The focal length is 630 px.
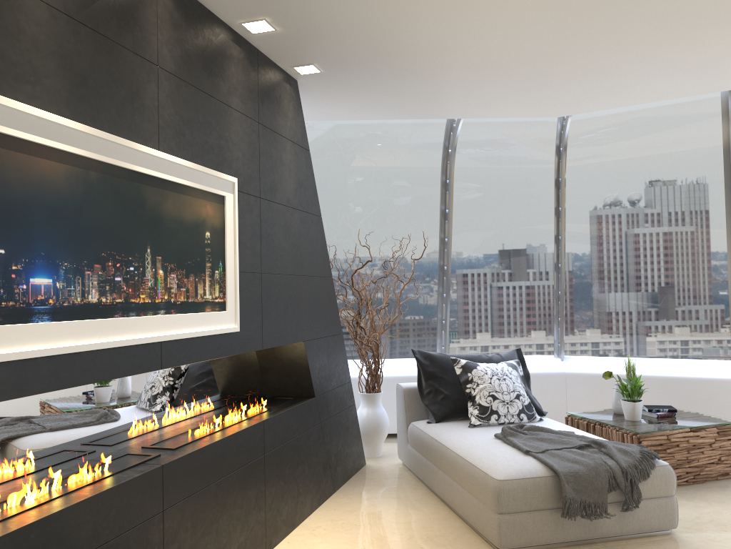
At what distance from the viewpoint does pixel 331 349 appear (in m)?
4.71

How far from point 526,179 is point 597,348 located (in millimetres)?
1971

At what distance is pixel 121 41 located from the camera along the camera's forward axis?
2505 millimetres

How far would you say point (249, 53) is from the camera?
3574 mm

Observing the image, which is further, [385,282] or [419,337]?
[419,337]

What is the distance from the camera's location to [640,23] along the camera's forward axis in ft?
11.3

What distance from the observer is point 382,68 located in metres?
4.04

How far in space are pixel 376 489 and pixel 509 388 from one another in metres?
1.27

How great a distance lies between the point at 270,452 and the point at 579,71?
312cm

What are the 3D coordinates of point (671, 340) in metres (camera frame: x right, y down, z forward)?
(3.09, 0.67, 6.40)

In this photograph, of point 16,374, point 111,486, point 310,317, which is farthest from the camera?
point 310,317

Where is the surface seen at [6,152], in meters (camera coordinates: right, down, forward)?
(-1.11, -0.38, 1.95)

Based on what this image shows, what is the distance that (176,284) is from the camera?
9.22 ft

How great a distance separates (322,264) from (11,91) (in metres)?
2.76

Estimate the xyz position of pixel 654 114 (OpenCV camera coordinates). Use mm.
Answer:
(2644, -1468, 5798)

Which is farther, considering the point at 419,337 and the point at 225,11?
the point at 419,337

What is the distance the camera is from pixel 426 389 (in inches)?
203

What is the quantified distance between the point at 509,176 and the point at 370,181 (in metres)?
1.42

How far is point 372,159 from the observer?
6336 mm

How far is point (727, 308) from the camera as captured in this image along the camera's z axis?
19.9 ft

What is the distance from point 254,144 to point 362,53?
2.84ft

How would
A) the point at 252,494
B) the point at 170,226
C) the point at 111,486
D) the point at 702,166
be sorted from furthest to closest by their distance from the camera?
the point at 702,166 > the point at 252,494 > the point at 170,226 > the point at 111,486

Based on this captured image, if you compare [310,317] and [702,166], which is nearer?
[310,317]
